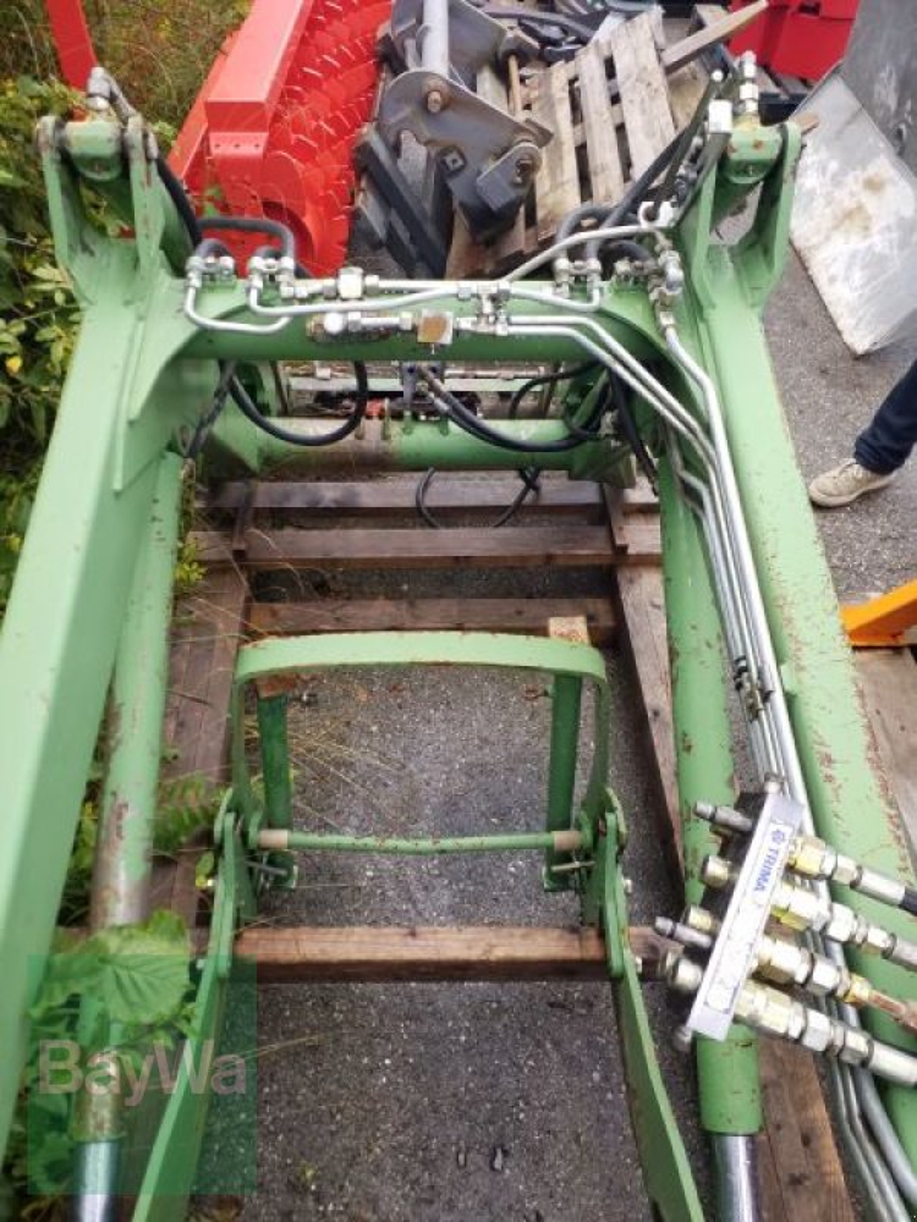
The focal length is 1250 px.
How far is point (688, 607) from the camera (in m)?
1.851
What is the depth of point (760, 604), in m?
1.590
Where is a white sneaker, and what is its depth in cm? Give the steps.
Pixel: (845, 484)
Edge pixels: (809, 494), (893, 472)
Size in pixels = sqrt((893 - 809)^2 + (494 - 472)^2) = 87 px
True size ≈ 20.9 cm
Distance = focal length * true size / size in pixels = 1250 * 20.9 / 87 = 300.3 cm
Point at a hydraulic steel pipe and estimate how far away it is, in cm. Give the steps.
Pixel: (139, 720)
Edge pixels: (112, 921), (171, 454)
Size in pixels = sqrt((171 - 112)^2 + (921 - 454)^2) = 471 px
True size ≈ 67.2 cm
Distance = focal length * true size / size in pixels = 1250 * 67.2 / 471 = 178.3 cm
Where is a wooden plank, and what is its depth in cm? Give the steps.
Pixel: (431, 549)
Edge pixels: (197, 549), (656, 549)
Size in pixels = 656 - 197 = 459 px
True size ≈ 97.5 cm
Distance = focal length * true size / size in pixels = 1250 * 97.5 / 459 = 265.5 cm
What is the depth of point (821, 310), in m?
3.726
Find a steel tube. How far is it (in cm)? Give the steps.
Pixel: (404, 448)
Edge pixels: (211, 448), (609, 451)
Size in pixels = sqrt((609 - 211)^2 + (451 - 448)^2) = 398 px
True size ≈ 79.4 cm
Distance = focal length * true size / size in pixels = 1250 * 79.4 / 398 = 249.4 cm
